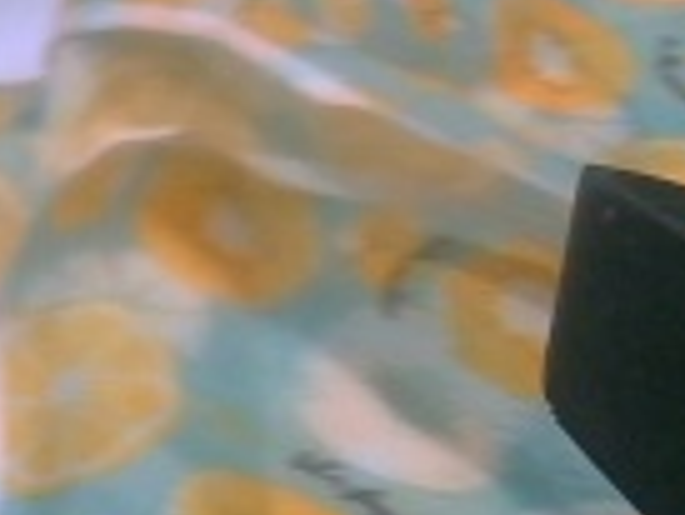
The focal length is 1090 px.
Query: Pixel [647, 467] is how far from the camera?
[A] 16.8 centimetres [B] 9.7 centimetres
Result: B
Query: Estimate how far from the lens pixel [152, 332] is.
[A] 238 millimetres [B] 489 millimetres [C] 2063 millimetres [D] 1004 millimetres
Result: A
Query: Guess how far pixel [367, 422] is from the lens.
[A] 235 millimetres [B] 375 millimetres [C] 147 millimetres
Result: A
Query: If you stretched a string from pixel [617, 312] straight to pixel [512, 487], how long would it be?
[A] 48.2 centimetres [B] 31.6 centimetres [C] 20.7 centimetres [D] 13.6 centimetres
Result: D
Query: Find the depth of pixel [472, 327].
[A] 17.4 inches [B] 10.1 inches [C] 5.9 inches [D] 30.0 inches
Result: B
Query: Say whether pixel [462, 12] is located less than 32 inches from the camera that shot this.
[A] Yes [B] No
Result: A
